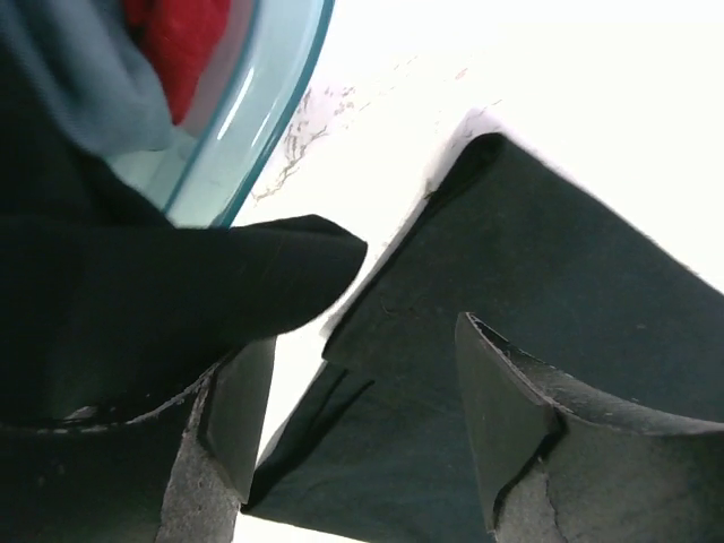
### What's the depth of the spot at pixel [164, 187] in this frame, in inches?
The spot at pixel [164, 187] sits about 6.4 in away.

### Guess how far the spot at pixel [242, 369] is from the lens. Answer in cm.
Close to 11.2 cm.

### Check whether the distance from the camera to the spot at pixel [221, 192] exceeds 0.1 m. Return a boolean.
True

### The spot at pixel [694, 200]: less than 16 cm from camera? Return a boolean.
False

